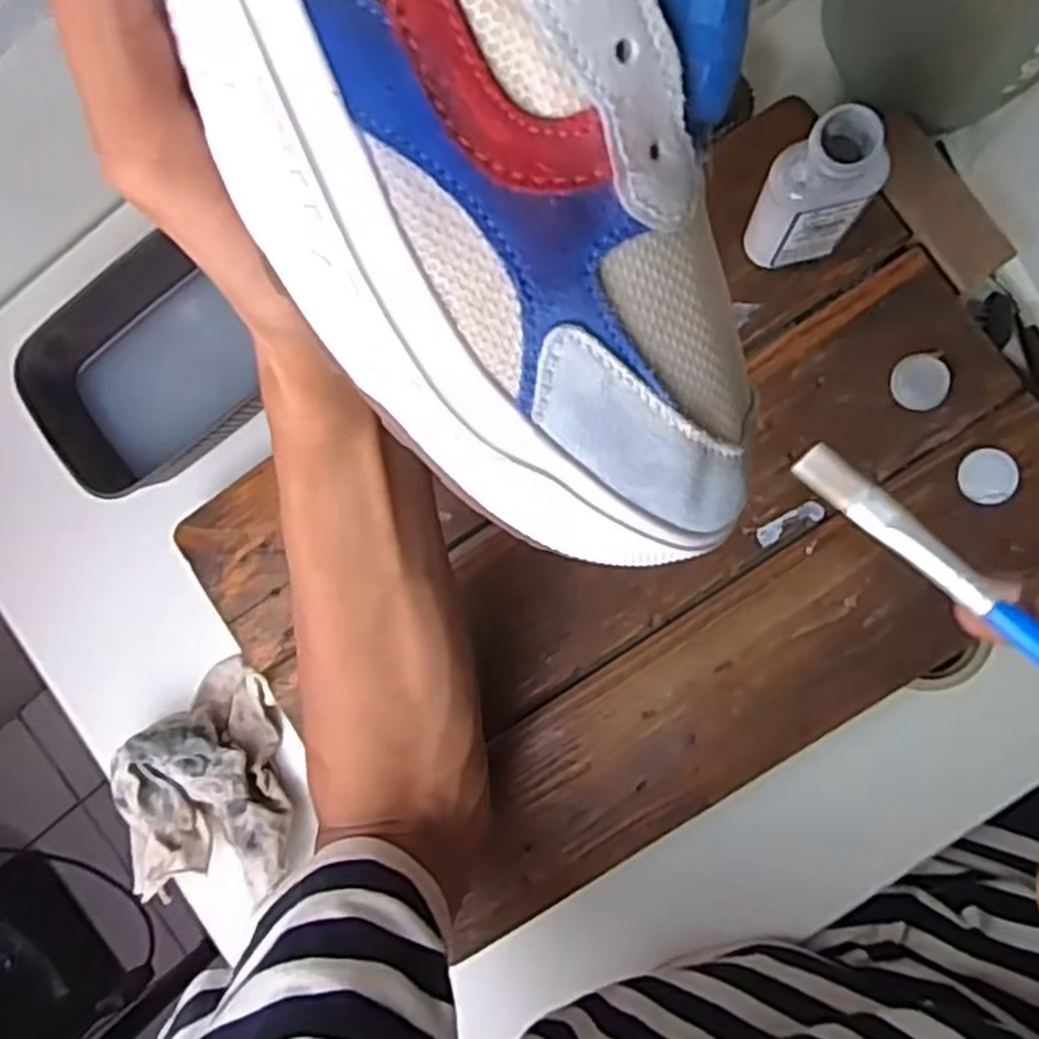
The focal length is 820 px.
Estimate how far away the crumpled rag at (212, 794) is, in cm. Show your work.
Endpoints: (254, 670), (254, 904)
Real span ≈ 13.5 cm
Span in the image = 904 - 670 = 234 px
Distance = focal length * real span / span in the image = 820 * 13.5 / 234 = 47.3 cm
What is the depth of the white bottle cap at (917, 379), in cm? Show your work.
Endpoints: (889, 382), (952, 382)
Real span ≈ 3.1 cm
Span in the image = 952 - 889 = 63 px
Distance = focal length * real span / span in the image = 820 * 3.1 / 63 = 40.3 cm
